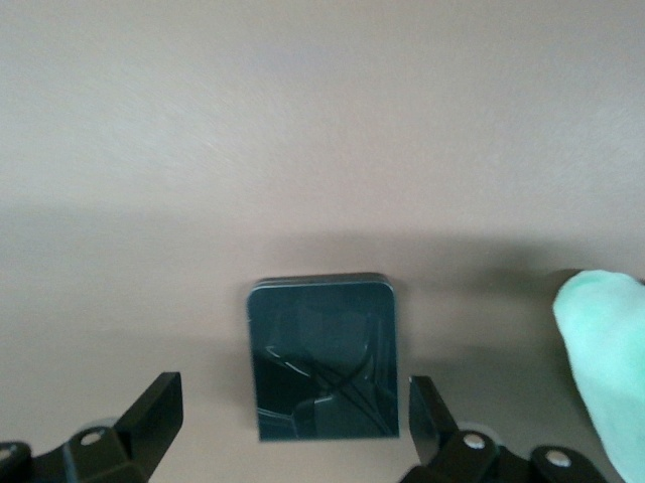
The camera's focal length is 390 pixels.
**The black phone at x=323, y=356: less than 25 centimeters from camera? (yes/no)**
yes

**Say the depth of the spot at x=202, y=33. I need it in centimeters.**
~18.8 centimeters

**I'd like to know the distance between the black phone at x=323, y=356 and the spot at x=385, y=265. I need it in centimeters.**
~5.6 centimeters

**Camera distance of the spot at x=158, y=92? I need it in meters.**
~0.192 meters

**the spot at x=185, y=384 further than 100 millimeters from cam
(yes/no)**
yes

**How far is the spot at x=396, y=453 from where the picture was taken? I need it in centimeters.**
~21.3 centimeters

